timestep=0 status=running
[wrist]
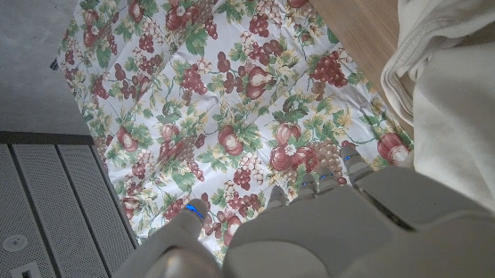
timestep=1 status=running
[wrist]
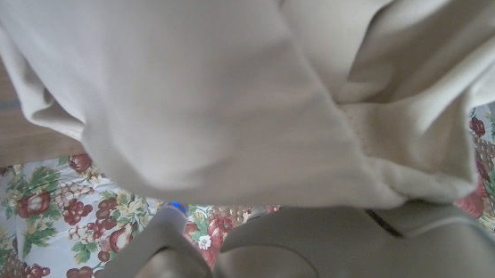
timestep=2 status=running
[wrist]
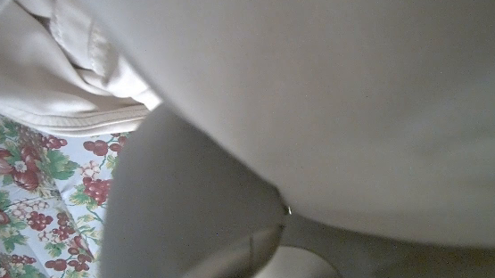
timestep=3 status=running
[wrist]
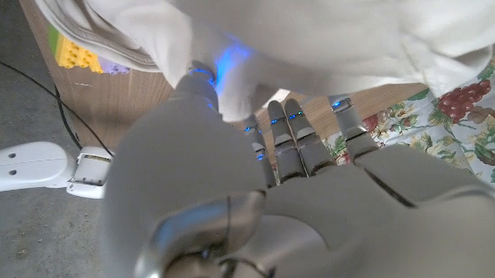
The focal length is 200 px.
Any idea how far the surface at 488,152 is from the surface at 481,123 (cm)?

approx. 5.6 centimetres

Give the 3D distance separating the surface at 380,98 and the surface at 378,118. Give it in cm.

approx. 10.2 centimetres

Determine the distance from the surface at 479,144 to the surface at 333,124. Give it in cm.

approx. 31.1 centimetres

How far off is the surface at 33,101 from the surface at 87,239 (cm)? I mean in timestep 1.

approx. 51.6 centimetres

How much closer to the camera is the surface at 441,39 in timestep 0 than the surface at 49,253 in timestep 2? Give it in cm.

42.3 centimetres

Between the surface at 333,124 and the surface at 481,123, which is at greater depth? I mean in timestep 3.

the surface at 333,124

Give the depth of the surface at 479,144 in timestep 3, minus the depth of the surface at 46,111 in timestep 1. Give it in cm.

23.7 centimetres

